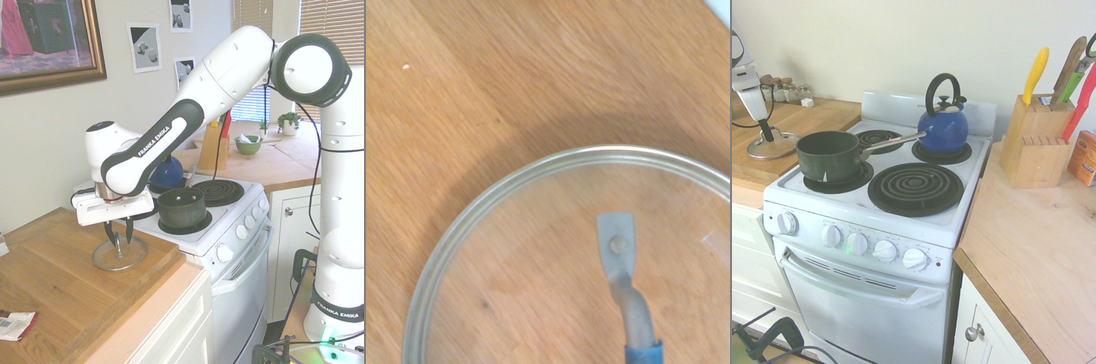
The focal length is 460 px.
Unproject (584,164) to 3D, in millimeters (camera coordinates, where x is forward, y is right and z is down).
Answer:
(196, 16, -7)

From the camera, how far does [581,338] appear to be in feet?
0.620

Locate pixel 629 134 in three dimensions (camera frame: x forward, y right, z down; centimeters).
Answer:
(19.9, 3.6, -2.1)

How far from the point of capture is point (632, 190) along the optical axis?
0.640 ft

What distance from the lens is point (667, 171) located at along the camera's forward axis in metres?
0.195

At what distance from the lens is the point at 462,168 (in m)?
0.200

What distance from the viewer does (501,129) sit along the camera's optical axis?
0.201 meters

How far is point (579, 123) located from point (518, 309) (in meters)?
0.083

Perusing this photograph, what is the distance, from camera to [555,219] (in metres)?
0.195

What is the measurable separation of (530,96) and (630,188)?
5.9 cm

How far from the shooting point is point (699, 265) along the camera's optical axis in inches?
7.52

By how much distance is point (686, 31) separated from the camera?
8.04 inches

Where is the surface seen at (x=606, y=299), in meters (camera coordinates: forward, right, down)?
(0.191, 0.024, 0.049)

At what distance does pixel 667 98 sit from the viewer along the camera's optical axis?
0.201 metres

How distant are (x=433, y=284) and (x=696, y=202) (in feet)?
0.375

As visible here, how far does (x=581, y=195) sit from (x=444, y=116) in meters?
0.069

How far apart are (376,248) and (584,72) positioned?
0.383ft

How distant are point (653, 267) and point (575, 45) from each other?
0.337 ft
